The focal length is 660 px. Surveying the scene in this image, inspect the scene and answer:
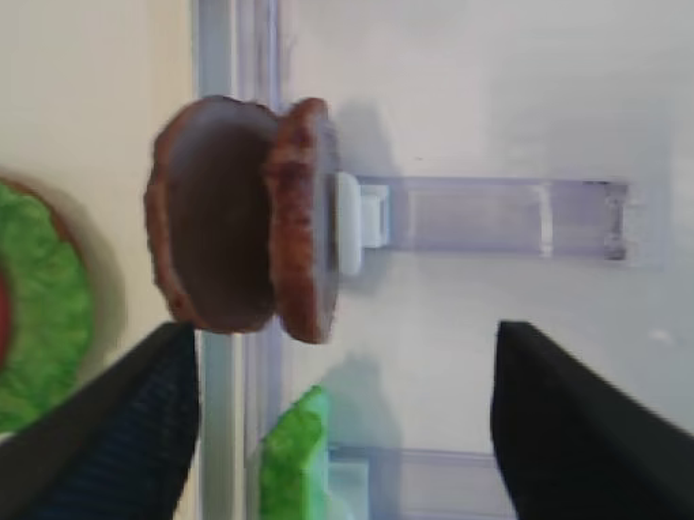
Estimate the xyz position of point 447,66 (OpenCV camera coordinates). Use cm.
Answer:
(4.4, -8.5, 28.7)

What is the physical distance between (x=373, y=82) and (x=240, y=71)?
6.0cm

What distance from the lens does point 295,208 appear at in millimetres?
204

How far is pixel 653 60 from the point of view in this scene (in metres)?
0.280

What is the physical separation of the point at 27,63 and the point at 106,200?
0.071m

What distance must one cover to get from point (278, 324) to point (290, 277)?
0.342 ft

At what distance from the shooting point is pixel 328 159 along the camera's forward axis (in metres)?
0.231

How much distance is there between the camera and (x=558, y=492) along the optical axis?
0.305ft

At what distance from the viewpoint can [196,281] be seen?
22.9 cm

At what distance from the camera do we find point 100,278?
31.0 centimetres

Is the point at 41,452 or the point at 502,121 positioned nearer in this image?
the point at 41,452

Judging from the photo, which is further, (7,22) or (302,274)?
(7,22)

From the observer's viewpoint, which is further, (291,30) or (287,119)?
(291,30)

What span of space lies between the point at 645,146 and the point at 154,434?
0.254m

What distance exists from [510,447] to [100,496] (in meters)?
0.065

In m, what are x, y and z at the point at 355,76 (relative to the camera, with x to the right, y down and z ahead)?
(0.004, -0.081, 0.292)

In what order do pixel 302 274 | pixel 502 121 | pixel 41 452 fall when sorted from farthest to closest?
1. pixel 502 121
2. pixel 302 274
3. pixel 41 452

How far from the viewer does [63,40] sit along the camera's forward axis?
29.7 cm

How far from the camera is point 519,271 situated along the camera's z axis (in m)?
0.296

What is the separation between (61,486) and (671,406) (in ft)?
0.947

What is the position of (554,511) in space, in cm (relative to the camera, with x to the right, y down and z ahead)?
(2.9, 3.5, 9.5)

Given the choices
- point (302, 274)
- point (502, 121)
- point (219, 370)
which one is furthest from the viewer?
point (219, 370)

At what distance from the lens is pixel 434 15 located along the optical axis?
0.285 metres
